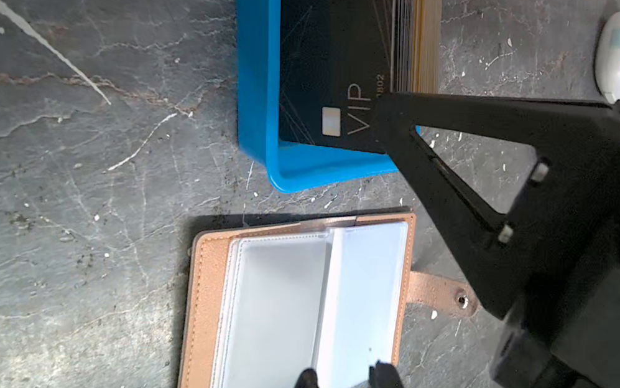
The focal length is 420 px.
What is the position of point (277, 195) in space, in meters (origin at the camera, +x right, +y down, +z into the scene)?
(-0.016, -0.001, 0.220)

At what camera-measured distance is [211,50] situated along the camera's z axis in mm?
183

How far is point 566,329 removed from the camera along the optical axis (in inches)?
3.87

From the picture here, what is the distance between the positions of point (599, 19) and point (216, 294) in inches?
21.42

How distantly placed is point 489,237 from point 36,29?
0.165 meters

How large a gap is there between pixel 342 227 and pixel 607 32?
1.500 ft

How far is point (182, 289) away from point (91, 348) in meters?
0.038

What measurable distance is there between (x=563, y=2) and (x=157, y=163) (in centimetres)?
43.3

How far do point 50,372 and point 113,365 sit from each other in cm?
2.2

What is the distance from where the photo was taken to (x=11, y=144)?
14.9 centimetres

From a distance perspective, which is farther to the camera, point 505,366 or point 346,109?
point 346,109

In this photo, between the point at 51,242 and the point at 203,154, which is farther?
the point at 203,154

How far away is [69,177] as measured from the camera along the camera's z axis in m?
0.161

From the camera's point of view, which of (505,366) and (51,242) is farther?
(51,242)

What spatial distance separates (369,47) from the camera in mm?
171

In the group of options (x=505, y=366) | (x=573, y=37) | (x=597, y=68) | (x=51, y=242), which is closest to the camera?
(x=505, y=366)

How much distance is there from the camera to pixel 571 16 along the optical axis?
0.416 meters

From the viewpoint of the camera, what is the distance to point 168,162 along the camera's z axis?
0.182 meters

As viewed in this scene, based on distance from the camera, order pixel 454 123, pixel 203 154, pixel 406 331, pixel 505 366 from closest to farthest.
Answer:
pixel 505 366 < pixel 454 123 < pixel 203 154 < pixel 406 331

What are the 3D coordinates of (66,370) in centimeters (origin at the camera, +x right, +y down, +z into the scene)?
(-9.1, 6.1, 17.5)

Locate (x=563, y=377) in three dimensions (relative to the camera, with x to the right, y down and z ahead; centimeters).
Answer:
(6.3, 4.2, 10.2)

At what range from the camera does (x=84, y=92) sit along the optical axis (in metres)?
0.158

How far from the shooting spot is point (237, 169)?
203 mm
